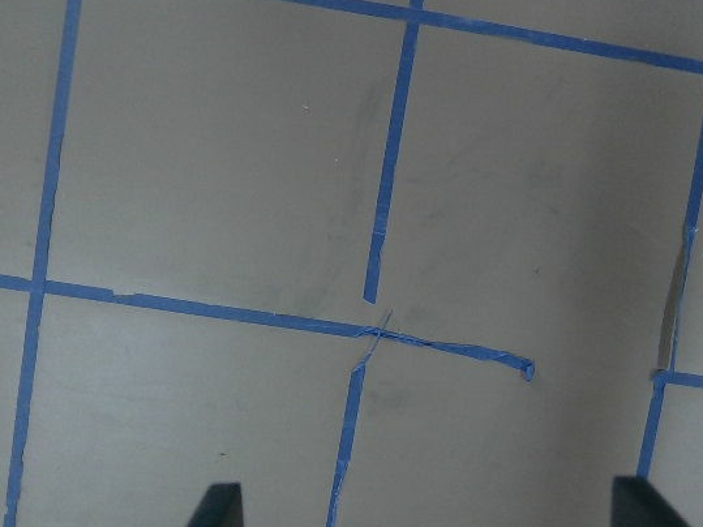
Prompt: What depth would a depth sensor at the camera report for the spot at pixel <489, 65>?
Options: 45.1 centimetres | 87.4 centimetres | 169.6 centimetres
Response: 45.1 centimetres

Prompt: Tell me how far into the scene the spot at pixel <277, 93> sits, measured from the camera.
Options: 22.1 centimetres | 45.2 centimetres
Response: 45.2 centimetres

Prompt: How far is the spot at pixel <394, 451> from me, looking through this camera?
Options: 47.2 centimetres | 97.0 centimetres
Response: 47.2 centimetres

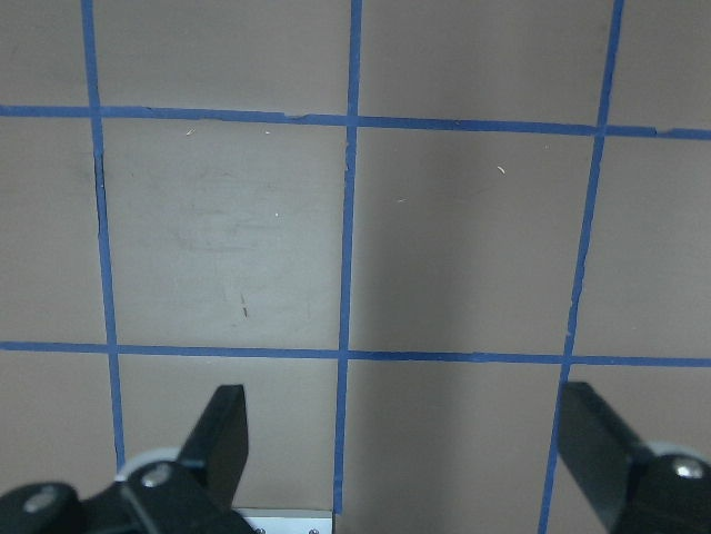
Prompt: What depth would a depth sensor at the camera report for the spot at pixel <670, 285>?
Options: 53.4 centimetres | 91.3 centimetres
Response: 53.4 centimetres

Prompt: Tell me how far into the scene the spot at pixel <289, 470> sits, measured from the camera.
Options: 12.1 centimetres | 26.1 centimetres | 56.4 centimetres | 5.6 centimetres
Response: 56.4 centimetres

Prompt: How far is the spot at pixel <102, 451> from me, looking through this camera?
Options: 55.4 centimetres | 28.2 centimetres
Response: 55.4 centimetres

